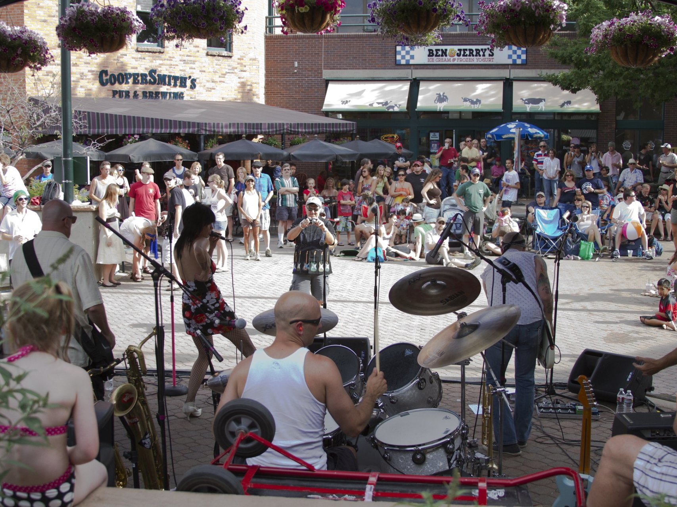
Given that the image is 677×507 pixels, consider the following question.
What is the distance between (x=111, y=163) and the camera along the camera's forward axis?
67.5 ft

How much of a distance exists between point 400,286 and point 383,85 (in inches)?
849

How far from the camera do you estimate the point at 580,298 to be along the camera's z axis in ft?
37.0

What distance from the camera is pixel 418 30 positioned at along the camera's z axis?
6170mm

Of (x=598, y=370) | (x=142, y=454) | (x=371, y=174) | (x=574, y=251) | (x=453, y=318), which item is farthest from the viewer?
(x=371, y=174)

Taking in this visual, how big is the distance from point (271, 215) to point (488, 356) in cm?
1596

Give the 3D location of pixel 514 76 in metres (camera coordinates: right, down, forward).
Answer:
(6.02, -6.08, 24.85)

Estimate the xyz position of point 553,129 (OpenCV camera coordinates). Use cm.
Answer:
(741, -429, 2504)

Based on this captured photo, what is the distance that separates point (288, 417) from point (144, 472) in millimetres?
1484

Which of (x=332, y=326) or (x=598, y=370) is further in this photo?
(x=598, y=370)

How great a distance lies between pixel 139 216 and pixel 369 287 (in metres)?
4.44

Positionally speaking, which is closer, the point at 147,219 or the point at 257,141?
the point at 147,219

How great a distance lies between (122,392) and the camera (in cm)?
415

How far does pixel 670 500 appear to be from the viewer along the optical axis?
247 centimetres

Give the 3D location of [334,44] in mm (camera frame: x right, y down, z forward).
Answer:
(-124, -7352, 25645)

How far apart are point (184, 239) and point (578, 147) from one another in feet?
63.1

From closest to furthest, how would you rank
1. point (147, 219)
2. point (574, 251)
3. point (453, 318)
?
point (453, 318), point (147, 219), point (574, 251)

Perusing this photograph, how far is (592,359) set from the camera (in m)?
7.05

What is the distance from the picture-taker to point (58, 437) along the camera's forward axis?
108 inches

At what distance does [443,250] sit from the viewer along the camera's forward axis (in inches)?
555

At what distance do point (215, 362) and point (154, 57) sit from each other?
55.7ft

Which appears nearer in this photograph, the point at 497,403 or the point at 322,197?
the point at 497,403

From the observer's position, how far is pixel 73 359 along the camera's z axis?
4744 millimetres
